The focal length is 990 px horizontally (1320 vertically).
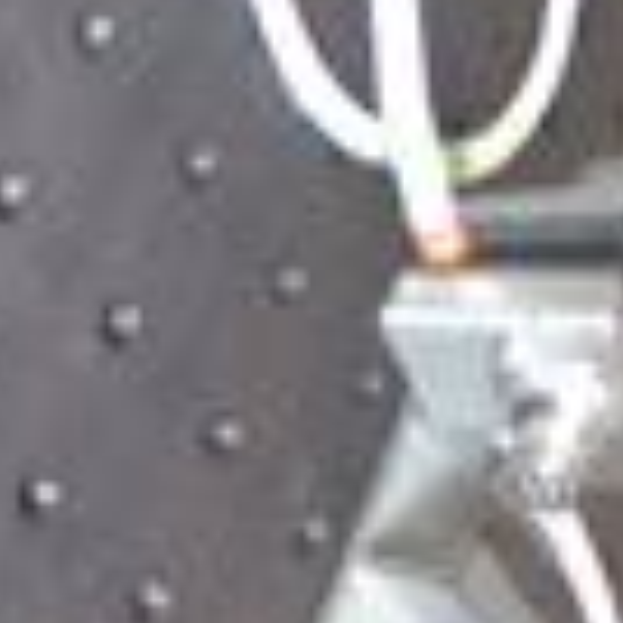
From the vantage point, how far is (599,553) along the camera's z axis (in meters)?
0.22

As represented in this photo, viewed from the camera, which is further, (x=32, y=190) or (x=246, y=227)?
(x=246, y=227)

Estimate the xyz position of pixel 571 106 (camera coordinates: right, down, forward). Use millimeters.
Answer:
(57, -33, 211)

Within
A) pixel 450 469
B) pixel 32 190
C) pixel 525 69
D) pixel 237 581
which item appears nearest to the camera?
pixel 32 190

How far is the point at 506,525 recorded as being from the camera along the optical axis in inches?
7.70

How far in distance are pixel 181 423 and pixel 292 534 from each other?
26mm

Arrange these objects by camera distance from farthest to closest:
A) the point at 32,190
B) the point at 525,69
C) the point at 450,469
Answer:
the point at 525,69, the point at 450,469, the point at 32,190

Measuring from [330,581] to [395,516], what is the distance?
0.046 feet

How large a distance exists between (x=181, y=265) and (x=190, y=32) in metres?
0.03

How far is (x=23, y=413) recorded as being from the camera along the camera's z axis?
127mm

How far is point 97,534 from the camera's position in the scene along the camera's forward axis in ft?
0.44

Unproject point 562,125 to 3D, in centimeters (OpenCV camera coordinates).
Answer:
(5.4, -3.0, 20.8)

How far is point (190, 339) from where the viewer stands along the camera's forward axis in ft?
0.47

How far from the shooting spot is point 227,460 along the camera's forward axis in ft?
0.49

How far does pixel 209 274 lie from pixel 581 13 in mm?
112

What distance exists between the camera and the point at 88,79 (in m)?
0.13

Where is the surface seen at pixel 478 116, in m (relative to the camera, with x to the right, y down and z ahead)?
(0.033, -0.028, 0.189)

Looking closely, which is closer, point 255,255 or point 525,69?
point 255,255

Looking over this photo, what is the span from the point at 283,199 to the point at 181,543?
44 millimetres

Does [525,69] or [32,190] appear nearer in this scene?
[32,190]

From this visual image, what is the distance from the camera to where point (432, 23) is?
0.593 feet

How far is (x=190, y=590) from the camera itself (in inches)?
5.68

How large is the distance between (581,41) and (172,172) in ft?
0.36
